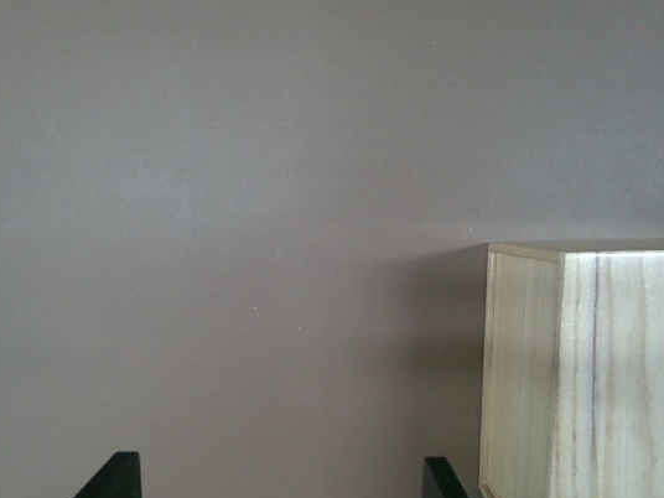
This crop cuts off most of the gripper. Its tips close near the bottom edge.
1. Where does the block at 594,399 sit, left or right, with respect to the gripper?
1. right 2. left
1
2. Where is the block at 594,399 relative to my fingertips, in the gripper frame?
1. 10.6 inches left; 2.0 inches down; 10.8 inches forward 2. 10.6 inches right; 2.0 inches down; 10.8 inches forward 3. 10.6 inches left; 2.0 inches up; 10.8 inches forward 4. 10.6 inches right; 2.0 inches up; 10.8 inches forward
2
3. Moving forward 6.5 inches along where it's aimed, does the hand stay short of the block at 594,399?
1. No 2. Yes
2
